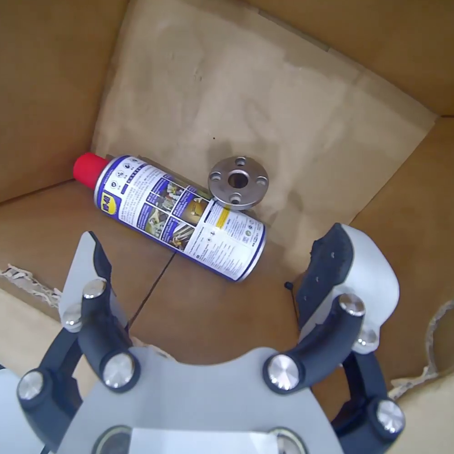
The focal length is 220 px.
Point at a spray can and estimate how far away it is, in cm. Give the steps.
Location: (172, 216)
Edge pixels: (76, 161), (259, 256)
Size in pixels = sqrt((259 - 76)**2 + (256 - 161)**2) = 206 px
Actual size ~ 19.0 cm
Depth = focal length * actual size / size in pixels = 220 * 19.0 / 206 = 20.3 cm
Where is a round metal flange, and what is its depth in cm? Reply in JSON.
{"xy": [239, 182], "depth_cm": 20.4}
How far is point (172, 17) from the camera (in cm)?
17.8
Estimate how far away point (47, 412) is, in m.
0.065
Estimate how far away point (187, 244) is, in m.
0.191
